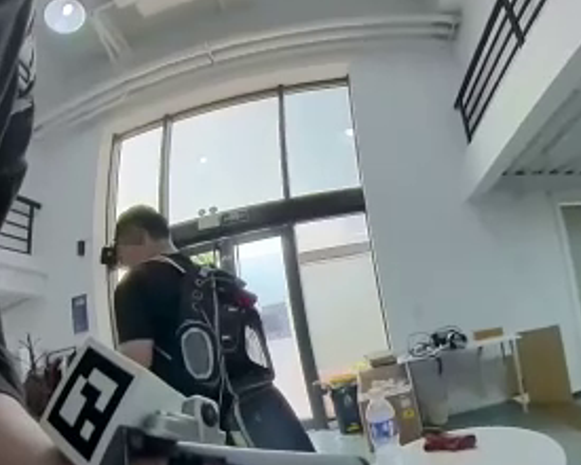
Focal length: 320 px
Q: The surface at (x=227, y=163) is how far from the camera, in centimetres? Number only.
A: 453.6
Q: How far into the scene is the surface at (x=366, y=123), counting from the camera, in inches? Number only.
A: 153.5
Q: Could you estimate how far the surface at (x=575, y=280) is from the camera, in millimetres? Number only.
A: 2753
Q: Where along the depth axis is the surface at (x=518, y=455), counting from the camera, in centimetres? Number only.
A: 46.1
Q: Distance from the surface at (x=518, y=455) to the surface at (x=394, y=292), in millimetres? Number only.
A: 2835
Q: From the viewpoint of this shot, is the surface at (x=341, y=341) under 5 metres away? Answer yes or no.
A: Yes
